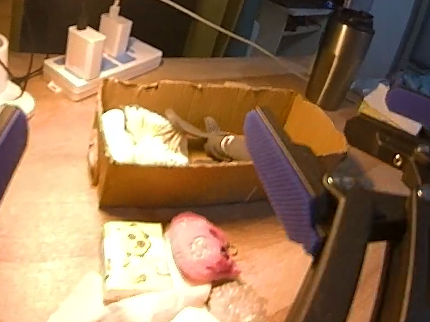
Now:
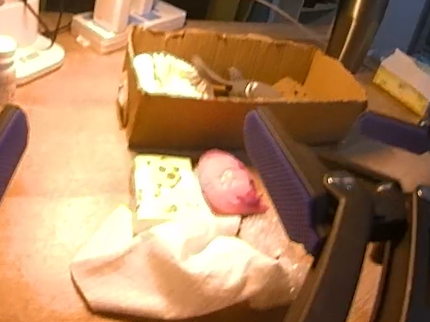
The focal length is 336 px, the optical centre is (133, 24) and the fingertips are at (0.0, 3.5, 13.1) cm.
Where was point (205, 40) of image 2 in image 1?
[179, 91]
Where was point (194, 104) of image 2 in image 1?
[165, 170]
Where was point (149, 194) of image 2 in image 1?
[118, 264]
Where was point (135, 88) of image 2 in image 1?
[103, 153]
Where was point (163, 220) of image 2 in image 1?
[132, 291]
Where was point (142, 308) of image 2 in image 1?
out of view
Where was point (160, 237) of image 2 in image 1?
[128, 311]
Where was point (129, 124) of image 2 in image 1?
[99, 185]
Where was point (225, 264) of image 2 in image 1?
out of view
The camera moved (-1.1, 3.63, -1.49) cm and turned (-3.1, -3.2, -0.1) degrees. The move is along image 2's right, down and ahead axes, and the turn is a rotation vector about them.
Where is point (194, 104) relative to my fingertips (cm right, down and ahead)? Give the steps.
Same point in image 1: (165, 170)
Lens distortion: too large to triangulate
Depth ≈ 26.1 cm
Right of the camera ≈ 4.9 cm
Down from the camera ≈ 6.4 cm
From the fingertips = (right, down, depth) - fingertips = (4.9, 6.4, 26.1) - (0.0, 3.5, 13.1) = (4.9, 2.9, 13.0) cm
Is that point where the fingertips would close? no
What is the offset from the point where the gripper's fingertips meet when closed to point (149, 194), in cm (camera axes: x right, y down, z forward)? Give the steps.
Same point in image 1: (118, 264)
Lens distortion: too large to triangulate
Depth ≈ 21.1 cm
Right of the camera ≈ 1.2 cm
Down from the camera ≈ 11.8 cm
From the fingertips = (right, down, depth) - fingertips = (1.2, 11.8, 21.1) - (0.0, 3.5, 13.1) = (1.2, 8.3, 8.0) cm
Is that point where the fingertips would close? no
